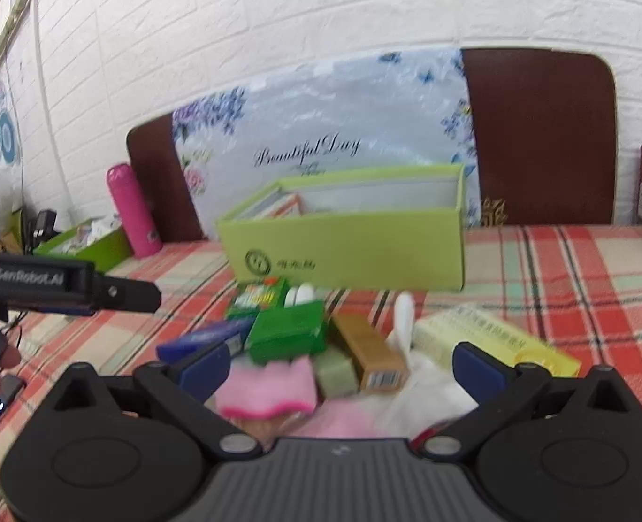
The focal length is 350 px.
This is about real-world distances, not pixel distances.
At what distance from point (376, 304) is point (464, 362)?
22.7 cm

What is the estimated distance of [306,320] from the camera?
269mm

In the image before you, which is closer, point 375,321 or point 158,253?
point 375,321

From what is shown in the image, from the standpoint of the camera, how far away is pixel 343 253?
1.154 feet

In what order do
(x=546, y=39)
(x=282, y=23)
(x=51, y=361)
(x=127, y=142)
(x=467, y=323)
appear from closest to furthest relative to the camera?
(x=467, y=323) < (x=546, y=39) < (x=51, y=361) < (x=282, y=23) < (x=127, y=142)

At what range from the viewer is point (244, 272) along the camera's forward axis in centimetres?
42.2

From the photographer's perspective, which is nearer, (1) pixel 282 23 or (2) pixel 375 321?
(2) pixel 375 321

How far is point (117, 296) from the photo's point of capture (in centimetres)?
16.4

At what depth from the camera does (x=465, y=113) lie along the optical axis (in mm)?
387

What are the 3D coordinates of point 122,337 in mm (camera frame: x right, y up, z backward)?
(-252, -96, -382)

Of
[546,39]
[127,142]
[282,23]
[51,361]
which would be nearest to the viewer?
[546,39]

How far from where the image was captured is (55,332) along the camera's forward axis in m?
0.423

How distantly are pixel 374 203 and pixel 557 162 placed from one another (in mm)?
261

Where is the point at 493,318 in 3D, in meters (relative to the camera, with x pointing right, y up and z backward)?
(0.139, -0.046, -0.255)

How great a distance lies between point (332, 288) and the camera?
0.382m

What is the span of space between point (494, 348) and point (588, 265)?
19.0 centimetres

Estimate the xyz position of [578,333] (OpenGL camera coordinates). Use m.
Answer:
(0.216, -0.062, -0.232)

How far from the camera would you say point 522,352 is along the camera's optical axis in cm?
20.8

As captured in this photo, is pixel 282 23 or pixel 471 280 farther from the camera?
pixel 282 23

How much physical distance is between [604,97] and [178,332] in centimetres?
60.3

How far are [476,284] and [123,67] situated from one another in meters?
0.746

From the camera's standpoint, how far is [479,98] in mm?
372

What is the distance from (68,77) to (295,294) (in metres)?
0.844
